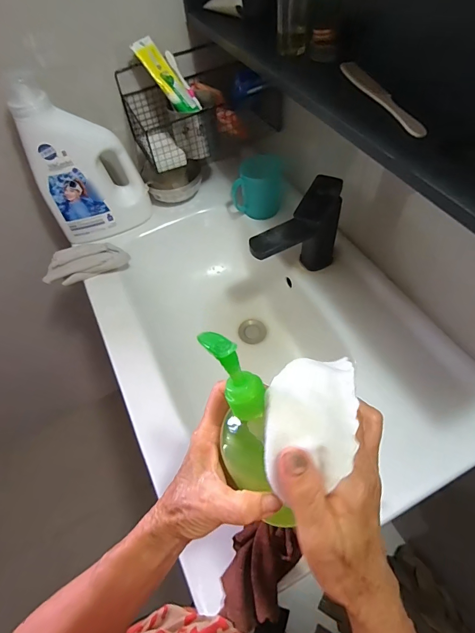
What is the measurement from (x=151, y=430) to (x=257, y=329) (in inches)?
12.78

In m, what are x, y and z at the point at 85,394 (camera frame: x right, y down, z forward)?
(-0.573, 0.293, 1.346)

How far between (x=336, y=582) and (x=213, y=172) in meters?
0.831

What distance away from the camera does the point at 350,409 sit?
23.5 cm

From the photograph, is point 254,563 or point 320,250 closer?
point 254,563

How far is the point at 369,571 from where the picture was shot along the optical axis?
21.1cm

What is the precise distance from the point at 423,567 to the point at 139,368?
0.986 meters

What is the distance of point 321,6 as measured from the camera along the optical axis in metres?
0.462

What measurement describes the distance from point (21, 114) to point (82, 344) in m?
0.767

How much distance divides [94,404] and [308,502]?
4.366 ft

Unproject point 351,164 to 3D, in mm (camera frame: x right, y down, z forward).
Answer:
(207, -275, 647)

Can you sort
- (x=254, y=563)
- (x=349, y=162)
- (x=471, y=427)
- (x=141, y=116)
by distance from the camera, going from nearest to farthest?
(x=254, y=563), (x=471, y=427), (x=349, y=162), (x=141, y=116)

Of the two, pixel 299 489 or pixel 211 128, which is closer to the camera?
pixel 299 489

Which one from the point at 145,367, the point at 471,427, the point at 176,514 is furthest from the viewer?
the point at 145,367

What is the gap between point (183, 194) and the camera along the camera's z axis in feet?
2.462

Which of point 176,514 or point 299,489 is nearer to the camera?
point 299,489

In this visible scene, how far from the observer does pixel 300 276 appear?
67.6cm

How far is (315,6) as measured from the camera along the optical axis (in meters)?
0.464

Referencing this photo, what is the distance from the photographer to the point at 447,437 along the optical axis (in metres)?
0.472

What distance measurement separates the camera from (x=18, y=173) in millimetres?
846

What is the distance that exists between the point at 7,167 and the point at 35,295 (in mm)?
351

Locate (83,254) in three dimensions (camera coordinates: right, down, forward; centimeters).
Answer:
(-29.2, -11.7, 67.8)

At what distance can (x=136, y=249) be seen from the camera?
73.9 centimetres
